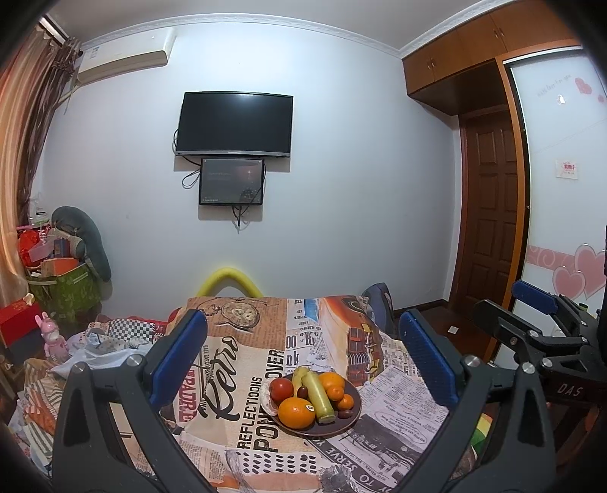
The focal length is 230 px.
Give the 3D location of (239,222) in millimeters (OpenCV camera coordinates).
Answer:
(-411, -137, 1442)

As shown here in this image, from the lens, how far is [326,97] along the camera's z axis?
1457 millimetres

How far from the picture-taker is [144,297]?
4.297ft

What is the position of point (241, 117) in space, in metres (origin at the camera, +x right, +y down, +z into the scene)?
(-0.391, -0.786, 1.264)

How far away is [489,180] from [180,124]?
2.461 metres

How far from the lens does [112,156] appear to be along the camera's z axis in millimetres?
1092

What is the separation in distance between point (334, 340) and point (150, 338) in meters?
0.705

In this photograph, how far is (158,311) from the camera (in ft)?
4.441

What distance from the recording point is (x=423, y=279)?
79.24 inches

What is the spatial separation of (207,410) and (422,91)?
7.628 ft

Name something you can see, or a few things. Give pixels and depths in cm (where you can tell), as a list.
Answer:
- printed newspaper-style cloth [243,364]: 51.4 cm
- red tomato [281,389]: 38.0 cm
- long yellow-green fruit [319,397]: 37.4 cm
- dark chair [378,307]
- wooden door [493,228]: 155.8 cm
- pink toy [53,336]

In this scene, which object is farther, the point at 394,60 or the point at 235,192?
the point at 394,60

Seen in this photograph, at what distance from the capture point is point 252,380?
0.463 meters

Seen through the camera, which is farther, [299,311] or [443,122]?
[443,122]

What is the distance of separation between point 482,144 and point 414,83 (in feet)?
2.754

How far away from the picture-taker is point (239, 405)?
1.234ft

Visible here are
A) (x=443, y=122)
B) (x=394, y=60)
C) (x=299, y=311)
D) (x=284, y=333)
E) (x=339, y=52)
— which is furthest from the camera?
(x=443, y=122)

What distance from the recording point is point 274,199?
4.865ft
